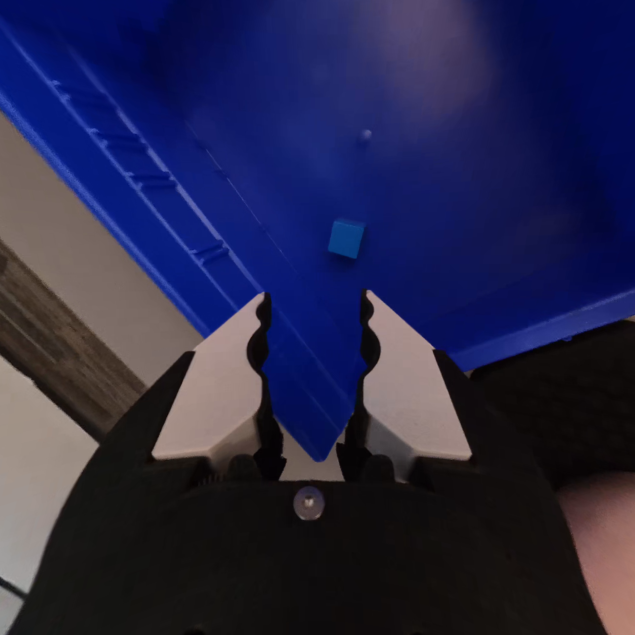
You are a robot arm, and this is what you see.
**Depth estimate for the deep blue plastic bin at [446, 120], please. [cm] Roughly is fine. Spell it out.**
fifteen centimetres

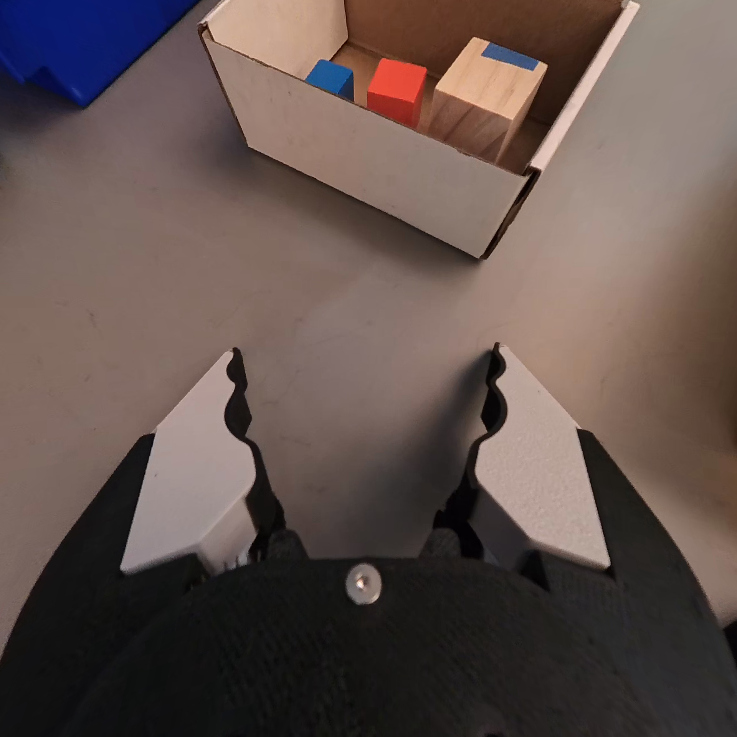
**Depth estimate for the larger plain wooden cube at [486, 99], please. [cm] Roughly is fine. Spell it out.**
fourteen centimetres

